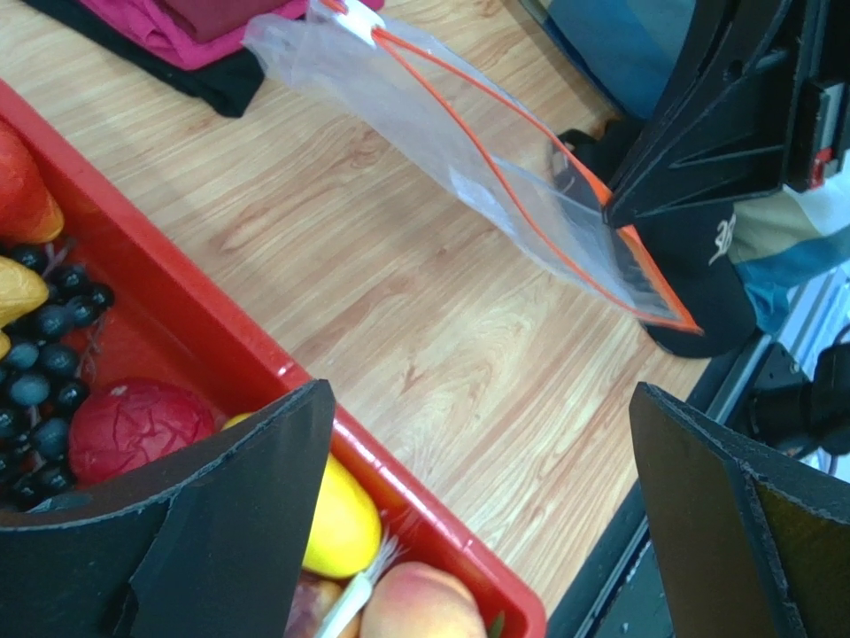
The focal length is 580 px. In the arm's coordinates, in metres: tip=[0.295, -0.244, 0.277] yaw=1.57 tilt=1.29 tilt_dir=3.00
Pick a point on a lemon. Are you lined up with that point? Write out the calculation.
Lemon: at (342, 518)
Going straight down, the gripper lands at: (297, 487)
Offset right in the picture: about 0.016 m
Offset up in the picture: about -0.021 m
Picture right, in the arm's axes = (cos(yaw), sin(yaw)) = (cos(1.57), sin(1.57)) = (0.001, 1.000)
Picture up, in the arm's axes = (-sin(yaw), cos(yaw)) = (-1.000, 0.001)
Move = offset right * picture right + offset up * picture up = 0.016 * (0.001, 1.000) + (-0.021) * (-1.000, 0.001) = (0.021, 0.016) m
Target = tip + move = (0.295, -0.244) + (0.021, 0.016) = (0.316, -0.228) m
Distance to move = sqrt(0.021^2 + 0.016^2) = 0.026 m
Lined up (within 0.02 m)? 0.026 >= 0.02, so no
